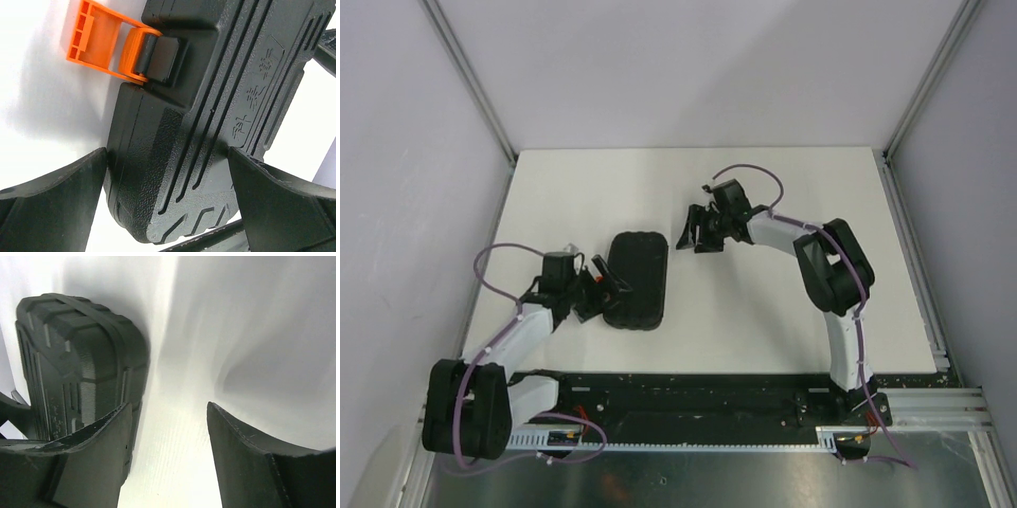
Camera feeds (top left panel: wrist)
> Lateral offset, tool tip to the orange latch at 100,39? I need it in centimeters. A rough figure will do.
Left 4 centimeters.
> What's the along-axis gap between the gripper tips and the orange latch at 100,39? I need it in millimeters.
39 millimeters.
